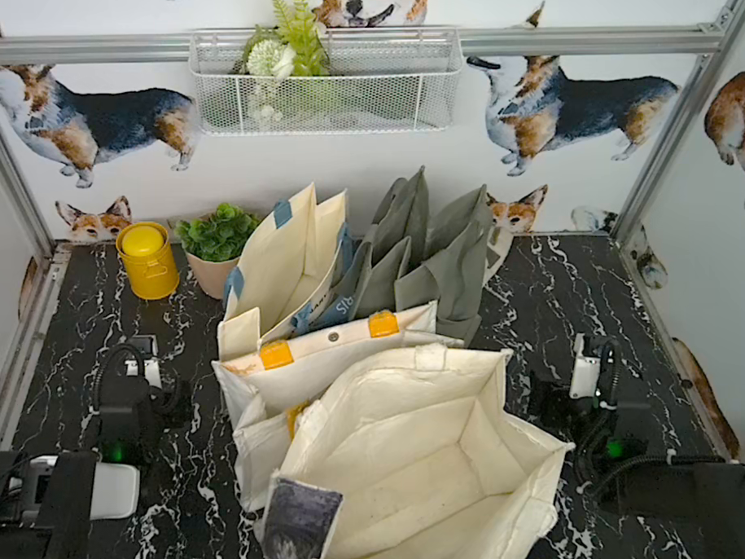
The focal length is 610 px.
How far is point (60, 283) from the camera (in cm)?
119.0
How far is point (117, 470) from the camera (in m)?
0.690
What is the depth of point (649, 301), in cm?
120.1
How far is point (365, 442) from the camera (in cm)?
84.0
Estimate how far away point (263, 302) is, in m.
1.031
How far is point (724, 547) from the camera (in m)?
0.481
